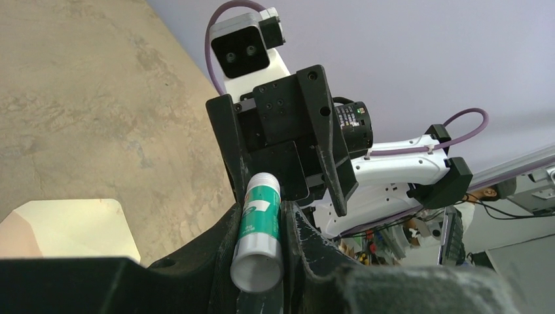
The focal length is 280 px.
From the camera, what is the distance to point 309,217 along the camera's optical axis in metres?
0.578

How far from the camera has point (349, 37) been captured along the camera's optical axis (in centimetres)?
67.4

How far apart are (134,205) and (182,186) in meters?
0.105

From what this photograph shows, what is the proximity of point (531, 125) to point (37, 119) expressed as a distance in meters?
0.996

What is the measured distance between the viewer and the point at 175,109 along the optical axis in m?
0.602

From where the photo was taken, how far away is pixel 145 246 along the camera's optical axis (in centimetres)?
41.6

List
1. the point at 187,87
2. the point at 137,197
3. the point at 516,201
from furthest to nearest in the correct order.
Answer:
the point at 516,201
the point at 187,87
the point at 137,197

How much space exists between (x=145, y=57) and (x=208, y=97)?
17.5 cm

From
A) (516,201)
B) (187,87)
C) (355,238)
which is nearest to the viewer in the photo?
(187,87)

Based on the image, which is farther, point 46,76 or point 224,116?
point 46,76

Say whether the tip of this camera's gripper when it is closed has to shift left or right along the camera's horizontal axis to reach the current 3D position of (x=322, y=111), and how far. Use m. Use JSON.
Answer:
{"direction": "right", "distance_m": 0.038}

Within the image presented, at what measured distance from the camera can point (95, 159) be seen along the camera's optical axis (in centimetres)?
41.1

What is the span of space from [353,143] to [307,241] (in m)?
0.235

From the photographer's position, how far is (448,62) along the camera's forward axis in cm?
65.6

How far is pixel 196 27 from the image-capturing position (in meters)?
0.728

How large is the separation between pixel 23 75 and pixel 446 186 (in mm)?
613

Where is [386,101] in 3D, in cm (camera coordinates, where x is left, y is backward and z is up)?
(-27.2, -73.1, 15.2)

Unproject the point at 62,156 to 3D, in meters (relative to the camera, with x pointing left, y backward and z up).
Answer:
(0.296, -0.375, 0.005)

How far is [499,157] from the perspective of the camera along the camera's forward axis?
74.4 cm

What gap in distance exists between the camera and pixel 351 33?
669 millimetres

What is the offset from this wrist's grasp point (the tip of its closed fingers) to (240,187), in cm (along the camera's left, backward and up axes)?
(1.8, -3.1, 0.6)

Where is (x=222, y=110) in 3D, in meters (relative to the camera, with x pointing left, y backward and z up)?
(0.047, -0.221, 0.039)

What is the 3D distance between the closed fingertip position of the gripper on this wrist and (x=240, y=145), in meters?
0.072

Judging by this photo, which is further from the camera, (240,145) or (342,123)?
(342,123)

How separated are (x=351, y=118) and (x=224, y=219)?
0.742 ft

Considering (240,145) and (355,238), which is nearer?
(240,145)

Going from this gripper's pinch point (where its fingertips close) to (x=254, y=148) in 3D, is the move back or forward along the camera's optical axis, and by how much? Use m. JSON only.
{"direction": "forward", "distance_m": 0.090}
